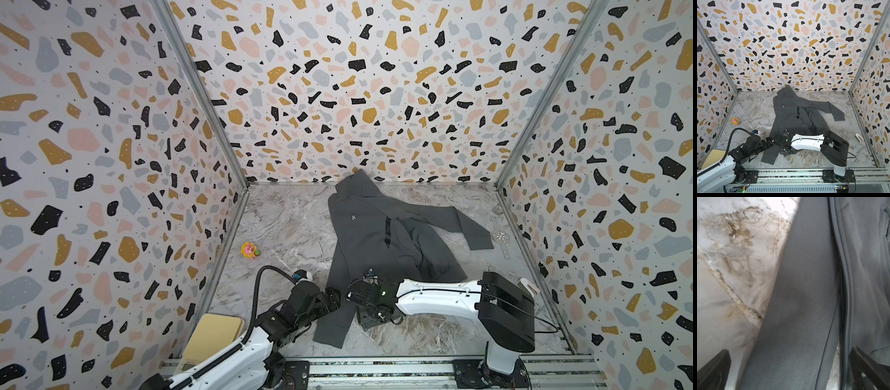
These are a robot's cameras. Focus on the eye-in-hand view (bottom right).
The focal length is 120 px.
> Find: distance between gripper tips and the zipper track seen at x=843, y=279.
4.6 inches
